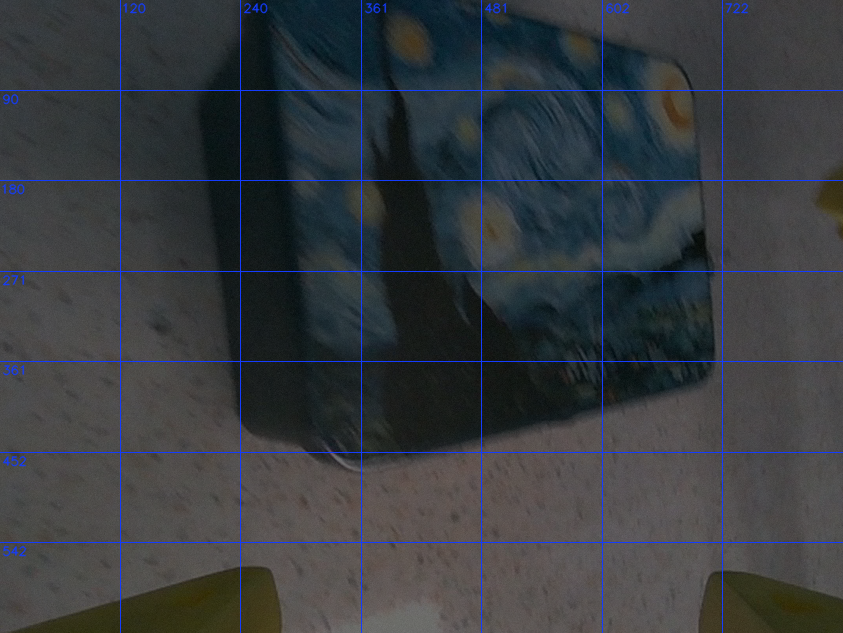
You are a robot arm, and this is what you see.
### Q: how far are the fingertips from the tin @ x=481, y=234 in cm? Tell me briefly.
About 11.3 cm from the tin @ x=481, y=234.

